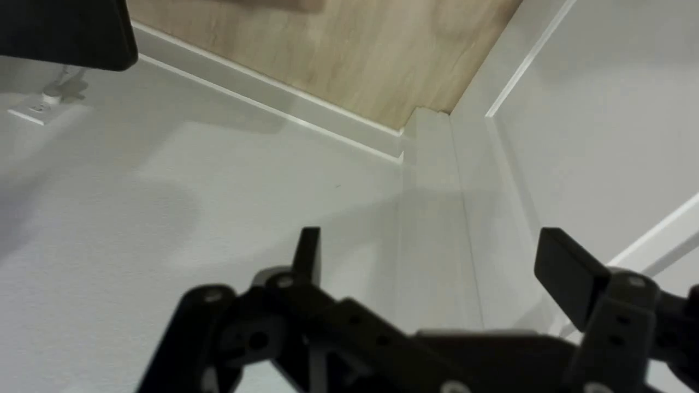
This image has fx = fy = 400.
1. Tell me the distance from the camera to the spot at <559, 147>. Report lengths in cm. Number only.
66.2
2. For this image, determine the depth of the spot at <313, 179>. Report lengths in cm. Number only.
102.7
3. What is the distance between the camera and the spot at <654, 302>? Report lengths in cm. Number only.
10.7
4. How far does the spot at <451, 305> lie from the point of view of this shot? Report lengths in cm. Number only.
67.3
5. Kindly provide the distance between the spot at <559, 147> and the spot at <313, 179>. Report lengths in cm. Number only.
57.5
6. Measure how far the spot at <29, 326> and the spot at <460, 81> are from each other. Report lengths in cm. Number only.
114.7
7. What is the distance between the camera and the spot at <460, 81>? Report lengths in cm. Number only.
121.7
